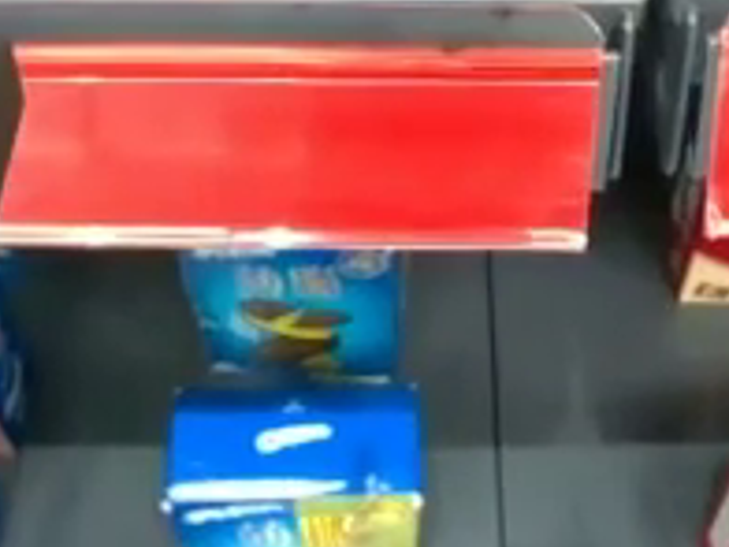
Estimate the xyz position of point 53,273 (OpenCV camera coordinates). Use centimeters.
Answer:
(-16.5, -0.1, 65.9)

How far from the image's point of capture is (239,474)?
0.482m

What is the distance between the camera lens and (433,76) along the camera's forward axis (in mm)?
214

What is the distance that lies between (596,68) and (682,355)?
0.446m

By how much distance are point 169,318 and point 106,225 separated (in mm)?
416

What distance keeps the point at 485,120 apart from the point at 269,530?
31.7cm

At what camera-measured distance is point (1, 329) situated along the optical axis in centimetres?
59.9

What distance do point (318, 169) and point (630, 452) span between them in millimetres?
422

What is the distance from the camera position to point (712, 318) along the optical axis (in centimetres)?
64.3

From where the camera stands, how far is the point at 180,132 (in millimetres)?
222

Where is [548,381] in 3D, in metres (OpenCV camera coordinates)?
(0.094, 0.054, 0.630)

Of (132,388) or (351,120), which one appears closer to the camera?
(351,120)

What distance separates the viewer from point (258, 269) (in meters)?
0.554

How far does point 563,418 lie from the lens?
620 millimetres

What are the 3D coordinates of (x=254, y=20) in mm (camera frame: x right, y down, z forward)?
(-20, -46, 217)

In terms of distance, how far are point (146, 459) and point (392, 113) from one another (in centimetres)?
42.6

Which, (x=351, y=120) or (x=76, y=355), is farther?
(x=76, y=355)

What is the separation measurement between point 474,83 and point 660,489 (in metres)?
0.430

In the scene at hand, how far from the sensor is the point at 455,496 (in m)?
0.604

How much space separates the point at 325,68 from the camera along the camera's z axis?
0.214 metres

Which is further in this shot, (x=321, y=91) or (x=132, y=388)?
(x=132, y=388)
